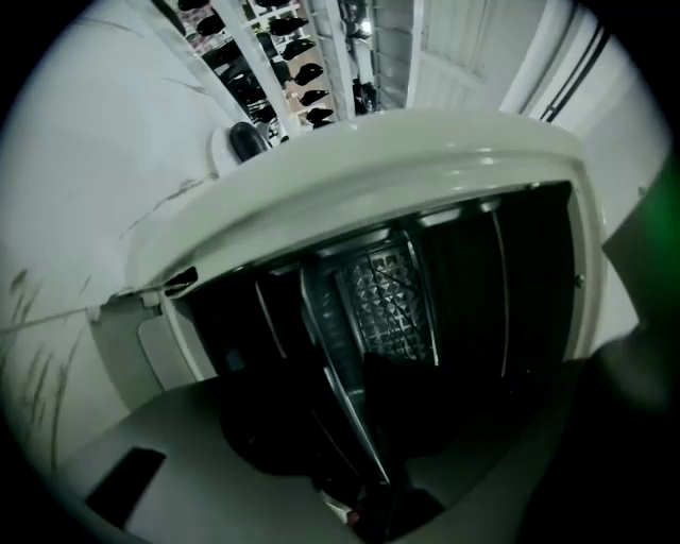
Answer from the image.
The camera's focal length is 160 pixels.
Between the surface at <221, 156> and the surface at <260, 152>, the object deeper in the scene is the surface at <260, 152>.
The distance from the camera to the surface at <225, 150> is 151 mm.
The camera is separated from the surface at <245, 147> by 167 mm.
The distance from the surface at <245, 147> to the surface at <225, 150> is 28 mm.
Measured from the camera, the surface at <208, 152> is 126 mm away.
